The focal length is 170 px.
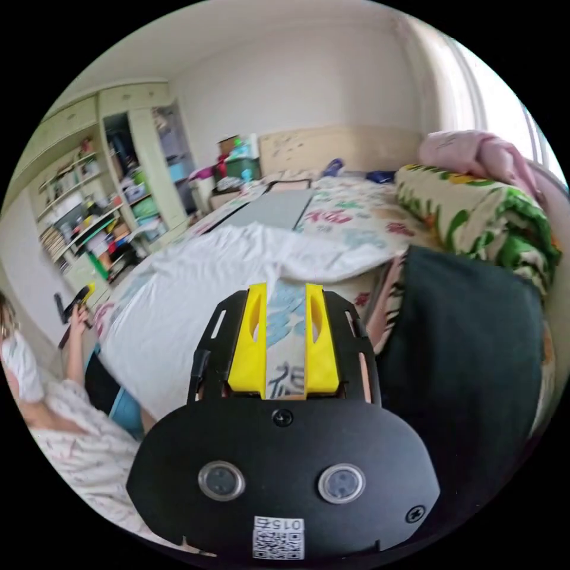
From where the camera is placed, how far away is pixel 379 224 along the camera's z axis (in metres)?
1.39

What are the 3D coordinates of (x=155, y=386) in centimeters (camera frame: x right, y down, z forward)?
(-59.2, 44.8, 55.0)

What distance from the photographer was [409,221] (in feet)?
4.64

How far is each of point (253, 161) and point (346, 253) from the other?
500.7cm

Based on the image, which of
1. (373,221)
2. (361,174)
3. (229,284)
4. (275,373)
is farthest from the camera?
(361,174)

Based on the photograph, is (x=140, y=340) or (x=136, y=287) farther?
(x=136, y=287)

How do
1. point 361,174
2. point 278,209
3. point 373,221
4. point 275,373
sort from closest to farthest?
point 275,373 < point 373,221 < point 278,209 < point 361,174

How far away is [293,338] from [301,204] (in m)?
1.91

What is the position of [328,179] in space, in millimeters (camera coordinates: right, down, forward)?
(1054, -2663, 3491)

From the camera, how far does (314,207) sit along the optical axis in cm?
191.3

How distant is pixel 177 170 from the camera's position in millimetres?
4717

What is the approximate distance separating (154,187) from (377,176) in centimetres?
675.6

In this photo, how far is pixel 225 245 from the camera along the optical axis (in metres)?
1.41

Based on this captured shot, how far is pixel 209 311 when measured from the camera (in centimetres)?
84.1

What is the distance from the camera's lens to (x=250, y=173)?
414.8cm

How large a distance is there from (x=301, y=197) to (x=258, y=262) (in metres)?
1.81

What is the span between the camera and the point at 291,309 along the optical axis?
82.8 cm

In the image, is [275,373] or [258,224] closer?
[275,373]

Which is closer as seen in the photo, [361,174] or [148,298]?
[148,298]

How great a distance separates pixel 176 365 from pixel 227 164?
17.929 feet

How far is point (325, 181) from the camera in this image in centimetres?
329.5

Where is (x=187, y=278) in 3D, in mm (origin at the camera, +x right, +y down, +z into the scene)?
(-717, -76, 1115)

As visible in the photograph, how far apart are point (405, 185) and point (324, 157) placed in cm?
326.1
